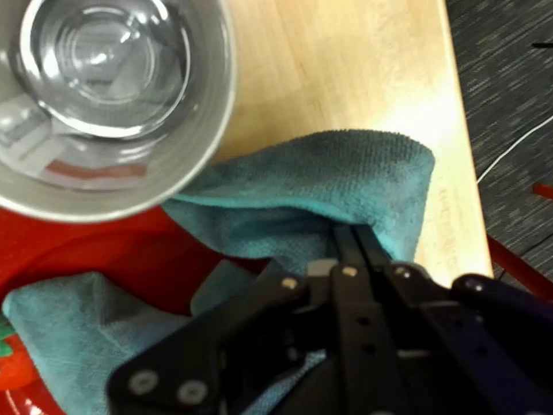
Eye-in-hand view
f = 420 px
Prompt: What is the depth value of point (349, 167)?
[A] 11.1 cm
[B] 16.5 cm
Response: [B]

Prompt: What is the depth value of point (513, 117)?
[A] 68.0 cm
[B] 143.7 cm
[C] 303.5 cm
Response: [B]

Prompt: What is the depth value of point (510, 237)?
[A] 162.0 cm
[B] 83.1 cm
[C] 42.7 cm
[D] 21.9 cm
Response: [A]

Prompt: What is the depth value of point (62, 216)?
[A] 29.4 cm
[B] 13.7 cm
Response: [B]

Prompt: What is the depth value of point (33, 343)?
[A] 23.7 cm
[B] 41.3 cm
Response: [A]

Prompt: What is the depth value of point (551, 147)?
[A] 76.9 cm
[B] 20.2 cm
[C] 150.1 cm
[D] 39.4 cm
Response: [C]

